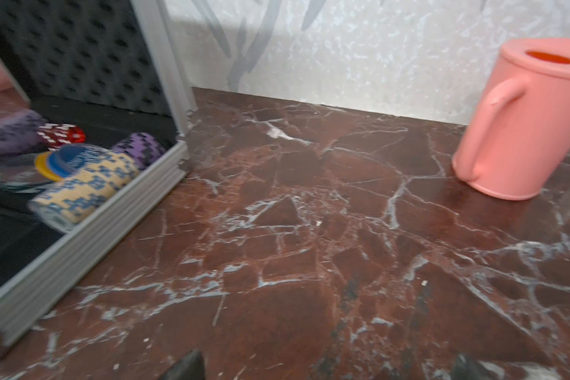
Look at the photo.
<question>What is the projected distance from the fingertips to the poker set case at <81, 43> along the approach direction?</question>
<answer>9.0 inches.</answer>
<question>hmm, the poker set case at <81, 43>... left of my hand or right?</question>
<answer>Left.</answer>
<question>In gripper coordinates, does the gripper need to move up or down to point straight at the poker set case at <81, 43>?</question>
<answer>Up.</answer>
